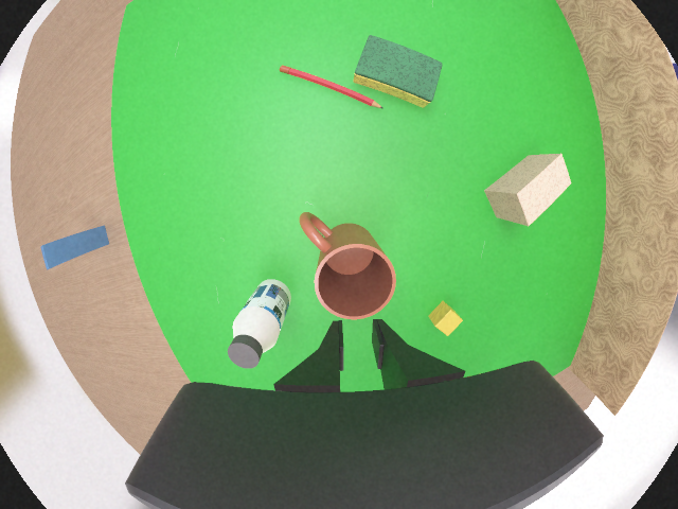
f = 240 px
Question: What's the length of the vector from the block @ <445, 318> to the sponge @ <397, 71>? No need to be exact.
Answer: 304 mm

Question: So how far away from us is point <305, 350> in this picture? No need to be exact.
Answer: 332 mm

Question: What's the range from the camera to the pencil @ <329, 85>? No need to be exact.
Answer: 228 mm

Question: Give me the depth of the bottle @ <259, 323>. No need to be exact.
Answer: 210 mm

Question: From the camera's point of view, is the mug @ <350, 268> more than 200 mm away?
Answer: Yes

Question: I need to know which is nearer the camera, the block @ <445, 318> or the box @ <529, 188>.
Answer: The box

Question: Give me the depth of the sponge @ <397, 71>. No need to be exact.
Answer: 204 mm

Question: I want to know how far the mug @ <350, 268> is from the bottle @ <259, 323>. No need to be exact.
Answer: 130 mm

